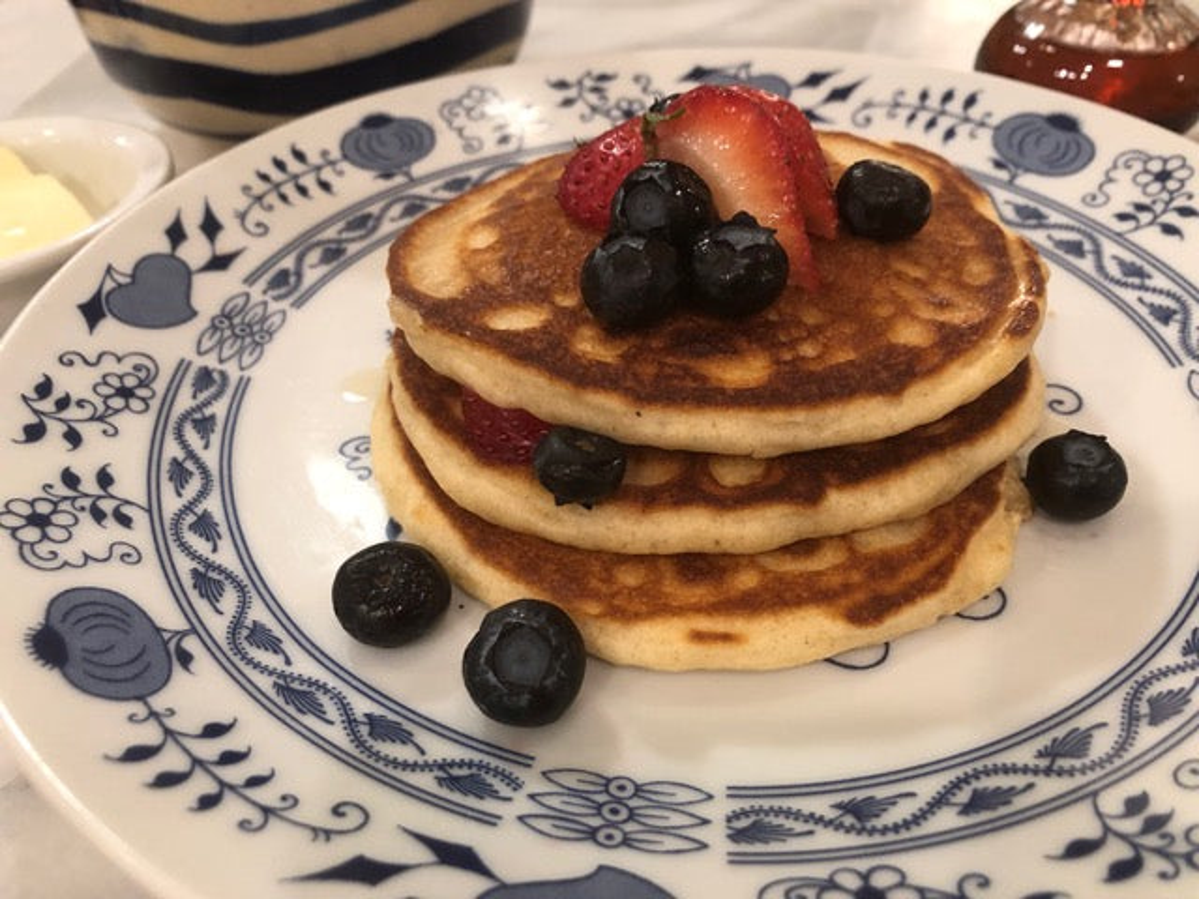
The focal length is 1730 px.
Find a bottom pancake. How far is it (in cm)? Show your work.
Pixel: (720, 587)
Edges: (405, 530), (990, 587)
Apparent size = sqrt((990 - 405)^2 + (587 - 530)^2) = 588 px
Physical size: about 8.5 cm
Distance = focal length * physical size / apparent size = 1730 * 8.5 / 588 = 25.0 cm
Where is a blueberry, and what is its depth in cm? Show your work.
Pixel: (525, 663)
Edges: (501, 722), (551, 604)
Apparent size = sqrt((551 - 501)^2 + (722 - 604)^2) = 128 px
Physical size: about 1.7 cm
Distance = focal length * physical size / apparent size = 1730 * 1.7 / 128 = 23.0 cm
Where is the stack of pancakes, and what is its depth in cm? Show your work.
Pixel: (720, 431)
Edges: (377, 420), (1023, 437)
Apparent size = sqrt((1023 - 377)^2 + (437 - 420)^2) = 646 px
Physical size: about 9.5 cm
Distance = focal length * physical size / apparent size = 1730 * 9.5 / 646 = 25.4 cm
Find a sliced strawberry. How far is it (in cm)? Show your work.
Pixel: (740, 163)
Edges: (686, 94), (817, 285)
Apparent size = sqrt((817 - 686)^2 + (285 - 94)^2) = 232 px
Physical size: about 3.5 cm
Distance = focal length * physical size / apparent size = 1730 * 3.5 / 232 = 26.1 cm
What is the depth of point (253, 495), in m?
0.271
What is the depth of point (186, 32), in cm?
33.6
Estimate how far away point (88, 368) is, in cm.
28.3
